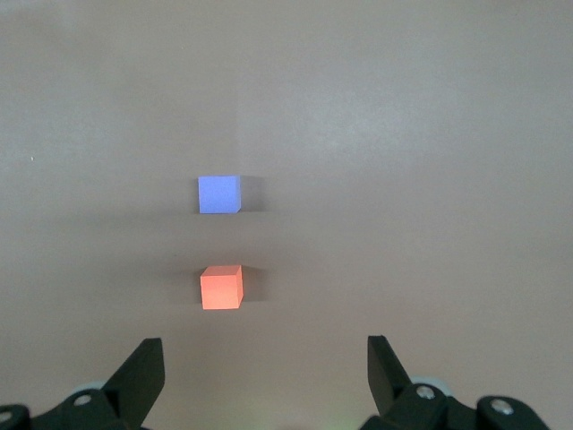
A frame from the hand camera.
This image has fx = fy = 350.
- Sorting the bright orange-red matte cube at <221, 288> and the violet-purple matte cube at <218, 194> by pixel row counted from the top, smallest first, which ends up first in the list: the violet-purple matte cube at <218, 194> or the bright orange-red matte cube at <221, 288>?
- the violet-purple matte cube
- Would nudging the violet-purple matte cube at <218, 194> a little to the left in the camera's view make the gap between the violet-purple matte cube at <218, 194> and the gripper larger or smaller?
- larger
